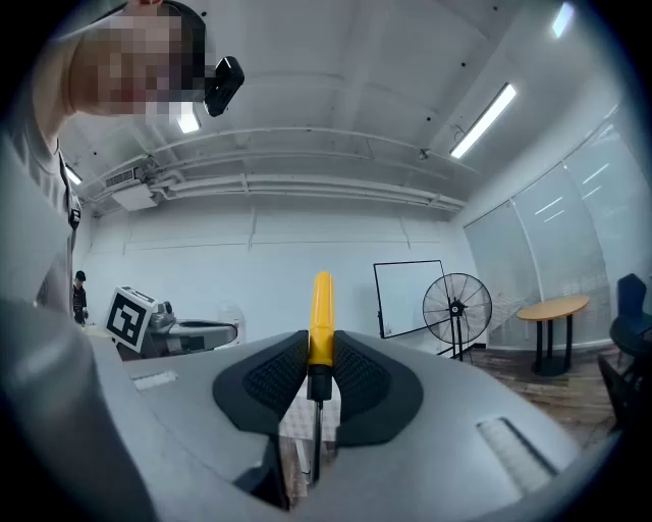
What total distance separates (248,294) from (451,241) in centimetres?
353.0

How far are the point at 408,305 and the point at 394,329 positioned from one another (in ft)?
1.11

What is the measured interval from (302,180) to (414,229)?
1.96 m

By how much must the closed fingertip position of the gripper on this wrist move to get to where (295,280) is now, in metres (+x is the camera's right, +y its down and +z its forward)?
(-0.379, 0.224, 1.747)

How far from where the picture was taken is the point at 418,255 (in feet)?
7.35

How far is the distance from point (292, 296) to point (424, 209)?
2.81 m

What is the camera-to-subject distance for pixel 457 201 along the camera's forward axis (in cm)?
203.9

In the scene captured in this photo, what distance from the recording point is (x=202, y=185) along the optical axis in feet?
4.76

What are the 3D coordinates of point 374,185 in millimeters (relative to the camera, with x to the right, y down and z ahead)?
(600, -936, 1803)

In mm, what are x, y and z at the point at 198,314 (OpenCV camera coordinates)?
(-1603, 697, 1511)

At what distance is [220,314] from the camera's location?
1.37 meters

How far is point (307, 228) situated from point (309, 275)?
663mm

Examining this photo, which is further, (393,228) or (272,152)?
(393,228)

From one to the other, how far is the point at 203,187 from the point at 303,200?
4.647ft

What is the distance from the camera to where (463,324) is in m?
1.22

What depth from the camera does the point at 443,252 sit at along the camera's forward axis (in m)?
2.36

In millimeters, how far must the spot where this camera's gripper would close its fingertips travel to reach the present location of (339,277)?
1861

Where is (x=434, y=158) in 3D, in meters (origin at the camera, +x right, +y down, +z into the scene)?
(1.900, -1.772, 2.108)

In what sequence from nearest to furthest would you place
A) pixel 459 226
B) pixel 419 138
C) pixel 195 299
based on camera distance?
pixel 195 299, pixel 419 138, pixel 459 226

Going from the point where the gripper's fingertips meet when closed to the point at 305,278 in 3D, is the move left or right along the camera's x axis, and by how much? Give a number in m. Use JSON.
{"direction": "left", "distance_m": 0.268}

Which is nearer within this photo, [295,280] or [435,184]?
[295,280]

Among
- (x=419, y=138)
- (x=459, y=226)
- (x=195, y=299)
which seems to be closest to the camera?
(x=195, y=299)

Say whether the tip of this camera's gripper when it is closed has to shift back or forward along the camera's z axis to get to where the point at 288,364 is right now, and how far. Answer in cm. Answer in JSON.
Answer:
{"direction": "back", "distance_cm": 2.4}

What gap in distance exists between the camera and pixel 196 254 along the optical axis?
172.6cm

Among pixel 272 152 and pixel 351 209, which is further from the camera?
pixel 351 209

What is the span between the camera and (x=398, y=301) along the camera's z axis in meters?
1.68

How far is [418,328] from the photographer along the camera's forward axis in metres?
1.60
